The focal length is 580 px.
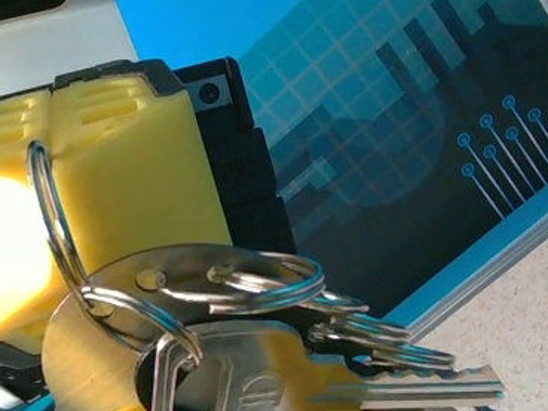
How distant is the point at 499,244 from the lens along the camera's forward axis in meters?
0.810

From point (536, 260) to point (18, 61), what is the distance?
2.311 feet

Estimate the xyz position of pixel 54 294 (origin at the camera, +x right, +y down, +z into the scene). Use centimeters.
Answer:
(-3.0, 1.2, 7.8)

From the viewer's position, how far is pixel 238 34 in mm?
686

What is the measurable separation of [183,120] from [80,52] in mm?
77

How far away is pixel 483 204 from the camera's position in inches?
32.37

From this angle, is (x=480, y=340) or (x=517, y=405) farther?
(x=480, y=340)

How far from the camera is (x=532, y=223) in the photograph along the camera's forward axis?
797mm

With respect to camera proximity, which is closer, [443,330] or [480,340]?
[480,340]

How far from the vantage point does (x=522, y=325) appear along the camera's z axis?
26.33 inches

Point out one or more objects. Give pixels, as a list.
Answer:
- keyring (214, 278)

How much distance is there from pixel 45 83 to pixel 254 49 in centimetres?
56.1

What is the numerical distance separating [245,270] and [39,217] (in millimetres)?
28

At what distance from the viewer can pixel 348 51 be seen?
2.357ft

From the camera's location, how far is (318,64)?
71.6 centimetres

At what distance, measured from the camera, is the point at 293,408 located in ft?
0.273

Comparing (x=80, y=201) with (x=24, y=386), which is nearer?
(x=80, y=201)

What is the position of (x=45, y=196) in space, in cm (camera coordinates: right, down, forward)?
(-3.0, -0.1, 7.4)
